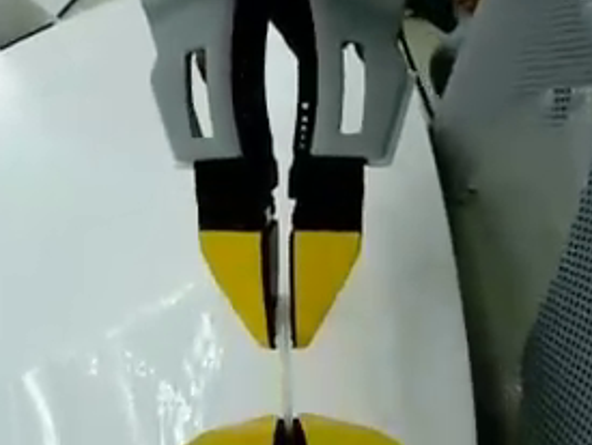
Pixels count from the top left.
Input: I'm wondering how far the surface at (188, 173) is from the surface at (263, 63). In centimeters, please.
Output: 20.5
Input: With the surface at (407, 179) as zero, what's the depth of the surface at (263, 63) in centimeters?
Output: -13.2
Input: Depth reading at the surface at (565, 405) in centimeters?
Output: 15.0
